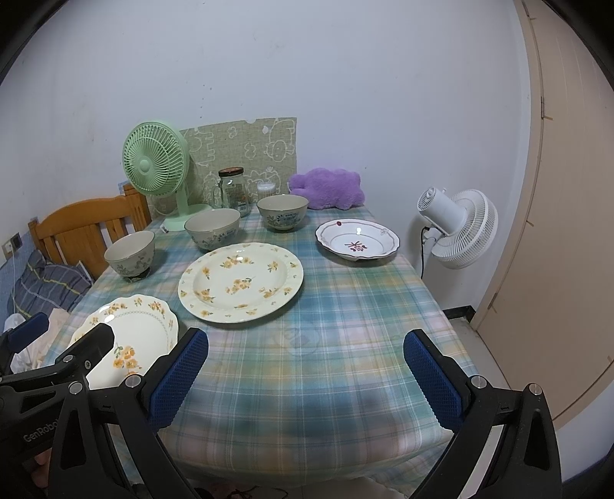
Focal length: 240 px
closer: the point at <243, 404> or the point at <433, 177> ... the point at <243, 404>
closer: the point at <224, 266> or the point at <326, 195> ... the point at <224, 266>
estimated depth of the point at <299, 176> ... 696 mm
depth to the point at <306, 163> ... 712 mm
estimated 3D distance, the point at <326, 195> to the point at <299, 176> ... 107 mm
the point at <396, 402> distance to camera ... 216 mm
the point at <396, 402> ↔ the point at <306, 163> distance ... 692 mm
